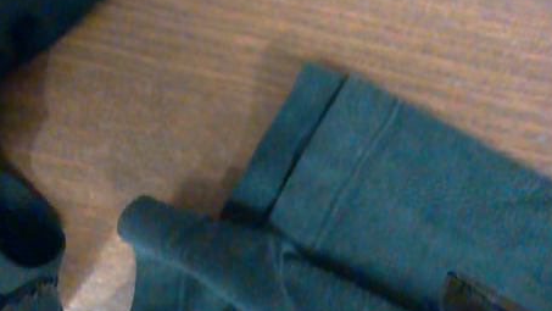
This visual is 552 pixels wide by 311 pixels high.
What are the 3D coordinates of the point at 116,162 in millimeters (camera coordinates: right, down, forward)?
(-70, 3, 169)

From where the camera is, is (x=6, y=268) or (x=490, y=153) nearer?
(x=6, y=268)

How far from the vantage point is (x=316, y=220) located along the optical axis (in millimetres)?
162

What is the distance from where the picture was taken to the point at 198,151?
0.558 ft

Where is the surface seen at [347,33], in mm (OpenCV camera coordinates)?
(32, -54, 178)

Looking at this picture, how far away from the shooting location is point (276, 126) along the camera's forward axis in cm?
16.4

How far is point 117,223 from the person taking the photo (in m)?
0.166

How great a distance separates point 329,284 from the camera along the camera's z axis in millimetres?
153

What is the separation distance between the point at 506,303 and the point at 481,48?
0.133 metres

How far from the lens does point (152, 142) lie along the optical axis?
17.0cm

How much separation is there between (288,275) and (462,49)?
12.3 cm

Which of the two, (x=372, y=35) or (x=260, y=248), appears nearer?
(x=260, y=248)

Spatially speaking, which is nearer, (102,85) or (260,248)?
(260,248)

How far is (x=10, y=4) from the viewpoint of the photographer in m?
0.155

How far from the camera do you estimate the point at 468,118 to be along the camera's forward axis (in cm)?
17.4

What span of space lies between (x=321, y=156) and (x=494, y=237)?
0.076m

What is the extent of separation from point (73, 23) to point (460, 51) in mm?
173

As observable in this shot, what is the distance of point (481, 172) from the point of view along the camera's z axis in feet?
0.540

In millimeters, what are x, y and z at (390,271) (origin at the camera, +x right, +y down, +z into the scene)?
(46, 47, 161)

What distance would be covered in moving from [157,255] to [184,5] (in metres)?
0.111

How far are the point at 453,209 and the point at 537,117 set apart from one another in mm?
56
